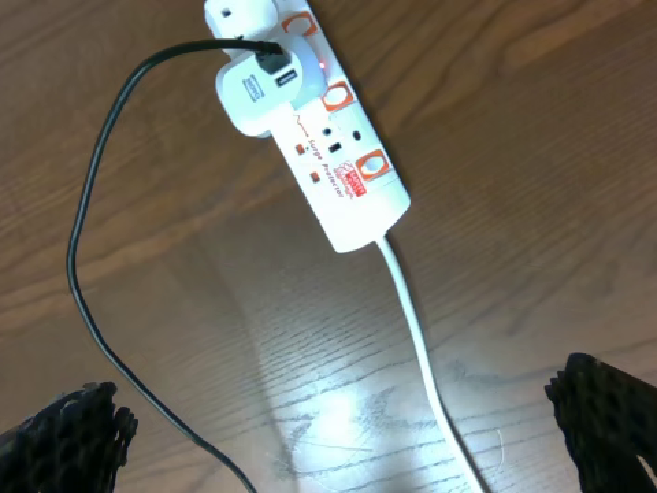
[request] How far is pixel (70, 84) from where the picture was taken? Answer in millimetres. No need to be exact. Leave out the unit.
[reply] 350
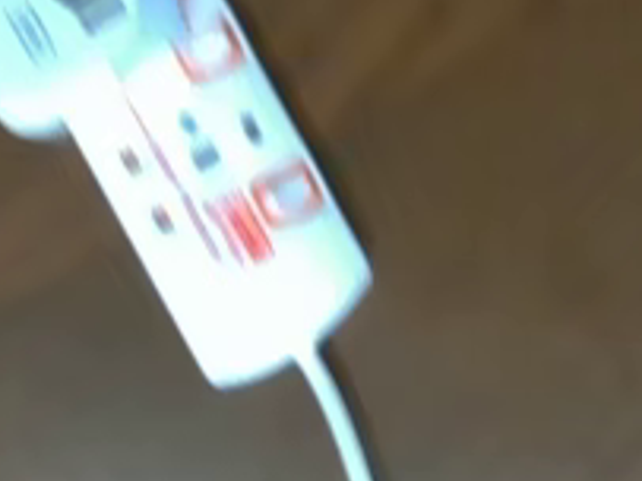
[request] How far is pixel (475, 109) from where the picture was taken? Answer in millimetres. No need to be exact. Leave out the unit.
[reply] 371
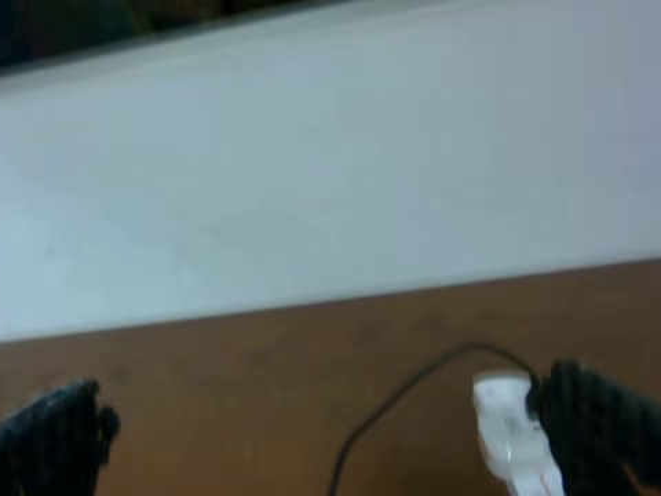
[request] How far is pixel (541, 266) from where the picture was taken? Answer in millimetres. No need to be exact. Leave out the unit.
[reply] 650
